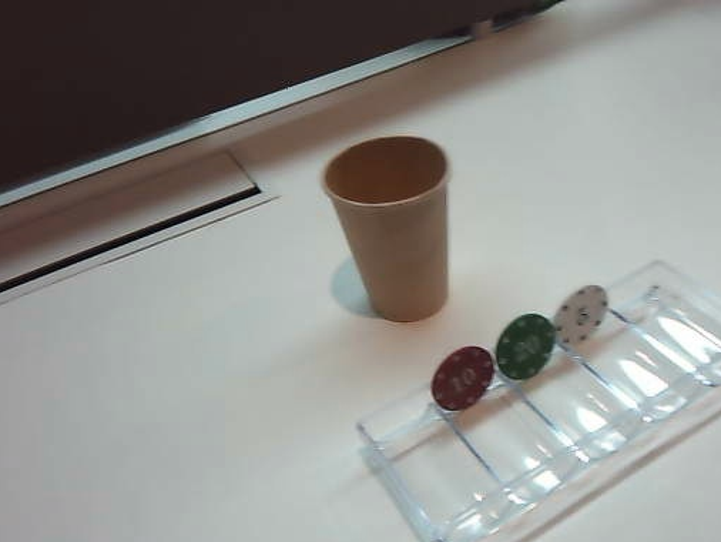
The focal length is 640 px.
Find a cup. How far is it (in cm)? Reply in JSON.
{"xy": [395, 227], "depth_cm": 34.4}
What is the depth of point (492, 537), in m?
0.29
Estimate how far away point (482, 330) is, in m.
0.39
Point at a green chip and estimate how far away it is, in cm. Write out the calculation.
Pixel: (525, 347)
Endpoints: (509, 378), (540, 316)
Size in the image = √((540 − 509)² + (378 − 316)²) = 69 px
Real size ≈ 3.7 cm
Depth = focal length × real size / size in the image = 640 × 3.7 / 69 = 34.3 cm
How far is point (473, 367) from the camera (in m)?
0.34
